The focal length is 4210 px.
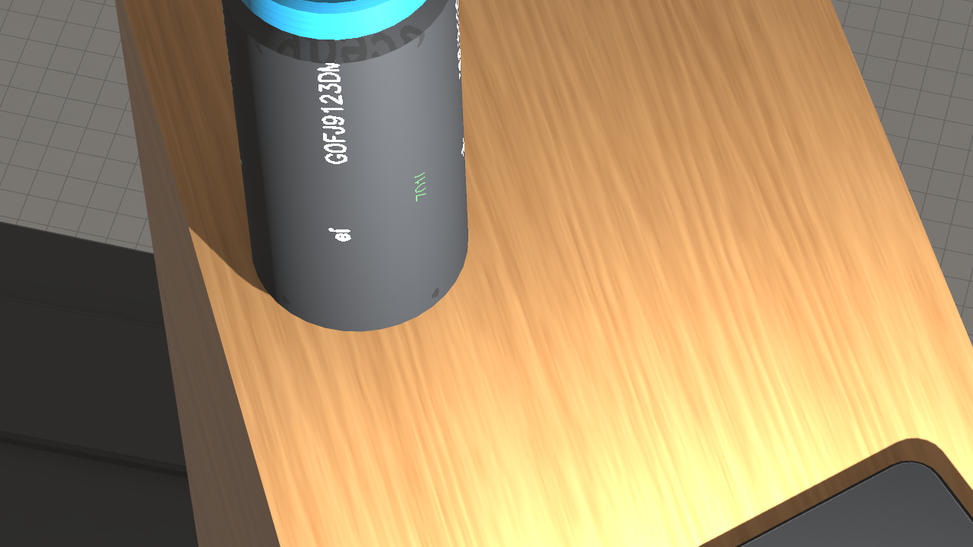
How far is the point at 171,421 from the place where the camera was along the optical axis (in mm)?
1834

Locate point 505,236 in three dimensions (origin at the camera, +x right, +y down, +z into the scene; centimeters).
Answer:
(0.5, -1.1, 123.5)

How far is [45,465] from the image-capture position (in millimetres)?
1832

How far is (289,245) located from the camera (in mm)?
1183

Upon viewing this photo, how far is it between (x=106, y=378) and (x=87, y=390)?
0.033 ft

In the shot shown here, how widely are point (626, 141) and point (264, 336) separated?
4.95 inches

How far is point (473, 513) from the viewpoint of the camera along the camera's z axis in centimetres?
118.2

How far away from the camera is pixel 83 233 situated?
266.2 centimetres

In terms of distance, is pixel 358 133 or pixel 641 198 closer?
pixel 358 133

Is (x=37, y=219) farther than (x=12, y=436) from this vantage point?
Yes

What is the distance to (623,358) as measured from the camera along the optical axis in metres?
1.210

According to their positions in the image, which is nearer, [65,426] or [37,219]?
[65,426]

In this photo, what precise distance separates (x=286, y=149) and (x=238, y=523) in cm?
22.5

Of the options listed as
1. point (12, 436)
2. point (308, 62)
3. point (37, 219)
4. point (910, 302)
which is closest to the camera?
point (308, 62)

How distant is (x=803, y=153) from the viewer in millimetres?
1250

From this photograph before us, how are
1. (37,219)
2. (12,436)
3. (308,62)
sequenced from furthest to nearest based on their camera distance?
(37,219) > (12,436) > (308,62)

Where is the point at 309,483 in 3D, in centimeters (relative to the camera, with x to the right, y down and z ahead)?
(-5.0, 5.9, 118.9)

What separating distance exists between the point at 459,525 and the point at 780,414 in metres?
0.098

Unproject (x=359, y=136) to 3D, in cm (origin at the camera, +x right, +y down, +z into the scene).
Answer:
(-3.4, -3.7, 113.2)

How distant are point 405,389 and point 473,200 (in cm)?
6.9

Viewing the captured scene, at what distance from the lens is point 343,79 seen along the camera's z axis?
1.111 m

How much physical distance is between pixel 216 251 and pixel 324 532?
0.102m

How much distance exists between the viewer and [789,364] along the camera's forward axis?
1.208m
